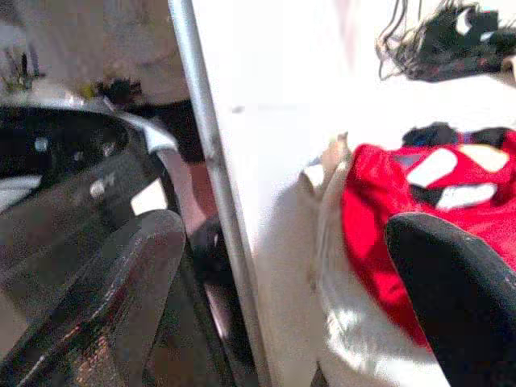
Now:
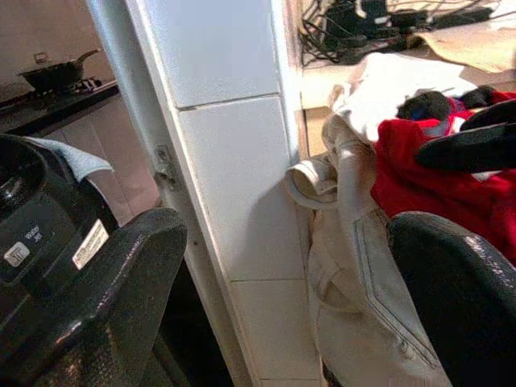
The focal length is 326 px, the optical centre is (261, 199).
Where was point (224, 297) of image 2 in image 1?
[249, 267]
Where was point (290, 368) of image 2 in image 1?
[299, 348]
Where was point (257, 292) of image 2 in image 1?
[275, 270]
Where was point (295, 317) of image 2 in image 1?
[304, 301]
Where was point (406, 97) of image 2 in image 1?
[418, 126]
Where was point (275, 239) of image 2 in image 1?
[292, 228]
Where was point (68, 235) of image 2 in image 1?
[131, 186]
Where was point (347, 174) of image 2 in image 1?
[335, 183]
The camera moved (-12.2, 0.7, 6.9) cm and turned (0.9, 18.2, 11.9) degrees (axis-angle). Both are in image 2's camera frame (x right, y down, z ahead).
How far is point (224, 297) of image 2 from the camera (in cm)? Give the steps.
Same point in image 1: (249, 267)
Lens distortion: small
Corrected for the turn = (249, 267) rotated by (-0.9, -18.2, -11.9) degrees = (157, 289)
Disparity in x = 157 − 224 = -67 px
Pixels from centre = 157 − 261 = -104 px
Depth = (focal length × move right − pixels from centre × move ahead) ÷ disparity = (326 × (-12.2) − (-104) × 6.9) ÷ (-67) = (-3977.2 − (-717.6)) ÷ (-67) = -3259.6 ÷ (-67) = 48.7 cm
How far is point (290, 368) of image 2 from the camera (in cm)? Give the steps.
Same point in image 1: (299, 348)
Lens distortion: small
Corrected for the turn = (299, 348) rotated by (-0.9, -18.2, -11.9) degrees = (226, 354)
Disparity in x = 226 − 290 = -64 px
Pixels from centre = 226 − 261 = -35 px
Depth = (focal length × move right − pixels from centre × move ahead) ÷ disparity = (326 × (-12.2) − (-35) × 6.9) ÷ (-64) = (-3977.2 − (-241.5)) ÷ (-64) = -3735.7 ÷ (-64) = 58.4 cm
